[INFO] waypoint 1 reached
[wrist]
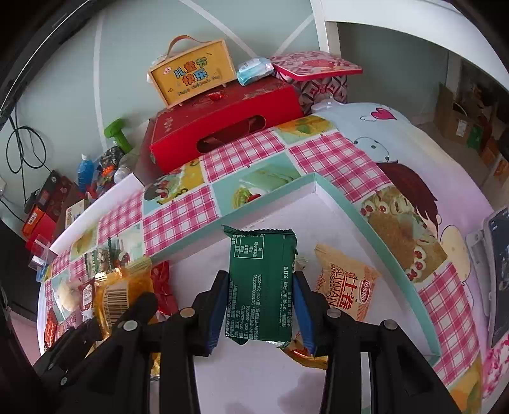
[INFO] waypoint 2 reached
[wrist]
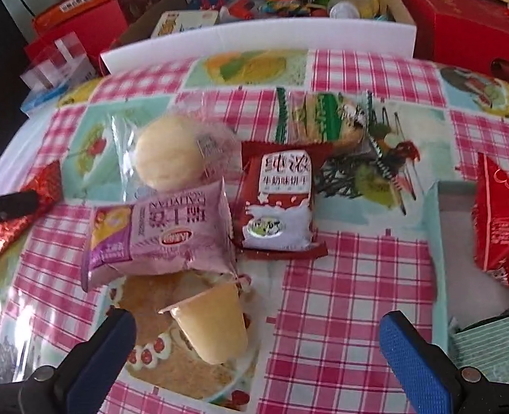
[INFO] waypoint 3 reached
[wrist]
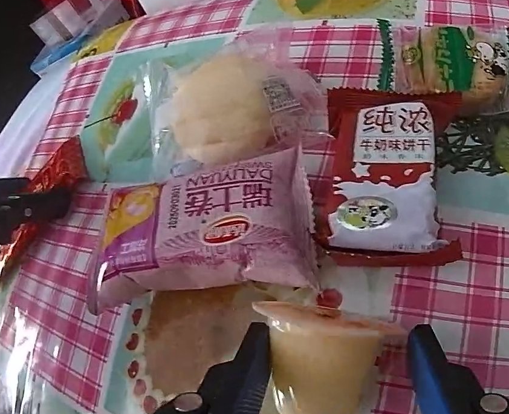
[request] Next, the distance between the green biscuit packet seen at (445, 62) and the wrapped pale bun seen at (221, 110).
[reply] 4.3 in
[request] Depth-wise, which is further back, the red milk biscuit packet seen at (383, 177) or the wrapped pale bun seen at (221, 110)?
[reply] The wrapped pale bun
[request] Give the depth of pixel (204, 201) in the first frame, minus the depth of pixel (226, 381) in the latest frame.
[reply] 7.0 in
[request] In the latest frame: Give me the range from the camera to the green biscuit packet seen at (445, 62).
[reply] 5.9 in
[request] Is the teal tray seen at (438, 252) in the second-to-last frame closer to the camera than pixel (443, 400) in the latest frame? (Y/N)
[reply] N
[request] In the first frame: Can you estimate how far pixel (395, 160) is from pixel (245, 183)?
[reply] 8.6 in
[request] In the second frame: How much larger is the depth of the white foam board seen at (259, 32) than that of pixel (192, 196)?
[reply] 4.4 in
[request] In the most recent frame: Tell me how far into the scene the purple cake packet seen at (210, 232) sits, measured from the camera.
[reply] 5.4 in
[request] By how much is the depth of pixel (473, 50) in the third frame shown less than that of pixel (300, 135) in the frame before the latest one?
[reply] 2.0 in
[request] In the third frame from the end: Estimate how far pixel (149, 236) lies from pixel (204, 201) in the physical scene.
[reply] 4.0 in
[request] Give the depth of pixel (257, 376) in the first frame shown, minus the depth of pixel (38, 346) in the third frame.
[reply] -2.1 in
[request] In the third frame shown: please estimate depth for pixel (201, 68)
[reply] 7.1 in
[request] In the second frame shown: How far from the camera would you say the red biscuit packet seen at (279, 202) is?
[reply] 6.7 in
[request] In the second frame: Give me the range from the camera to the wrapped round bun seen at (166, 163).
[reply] 7.8 in
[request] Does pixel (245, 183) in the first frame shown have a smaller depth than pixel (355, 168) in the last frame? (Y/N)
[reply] N
